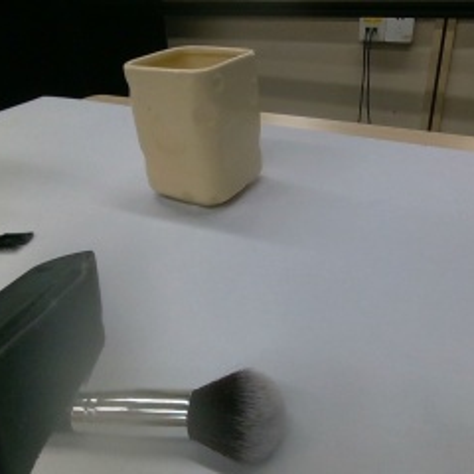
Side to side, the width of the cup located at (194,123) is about 96 millimeters.
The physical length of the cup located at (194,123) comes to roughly 136 millimeters.
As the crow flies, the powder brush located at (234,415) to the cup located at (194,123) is 208 millimeters.
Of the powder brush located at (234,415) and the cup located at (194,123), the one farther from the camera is the cup.
